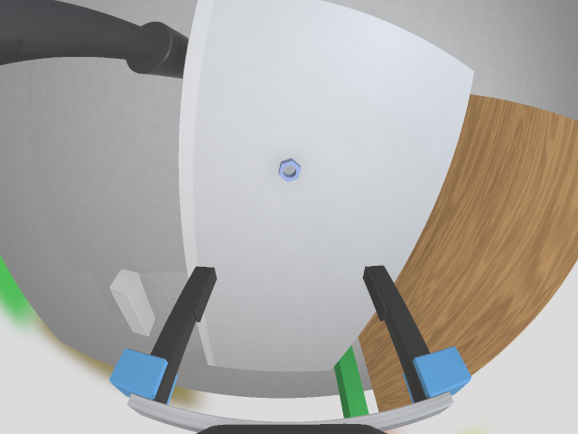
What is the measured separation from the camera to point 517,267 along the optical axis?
30.4cm

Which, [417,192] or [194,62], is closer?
[194,62]

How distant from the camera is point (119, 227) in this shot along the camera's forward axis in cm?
130.7

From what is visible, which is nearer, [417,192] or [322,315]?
[417,192]

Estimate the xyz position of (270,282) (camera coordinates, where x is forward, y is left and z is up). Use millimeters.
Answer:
(495, 42, -149)

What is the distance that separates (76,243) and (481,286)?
2560 millimetres

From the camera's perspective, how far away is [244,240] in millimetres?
434

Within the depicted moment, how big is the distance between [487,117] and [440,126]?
0.911 feet

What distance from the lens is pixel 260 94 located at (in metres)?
0.304

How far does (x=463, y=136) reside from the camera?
0.498m

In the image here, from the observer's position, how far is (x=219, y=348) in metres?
0.655

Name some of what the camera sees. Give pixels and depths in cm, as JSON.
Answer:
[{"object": "nut", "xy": [293, 174], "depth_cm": 36.4}]

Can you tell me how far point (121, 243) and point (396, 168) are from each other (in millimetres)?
1807

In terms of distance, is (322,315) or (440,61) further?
(322,315)

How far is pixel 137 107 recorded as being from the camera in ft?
3.094

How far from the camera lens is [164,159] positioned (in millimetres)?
1114

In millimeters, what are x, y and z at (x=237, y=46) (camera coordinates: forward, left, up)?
(262, 76, 253)

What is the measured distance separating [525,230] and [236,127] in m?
0.623
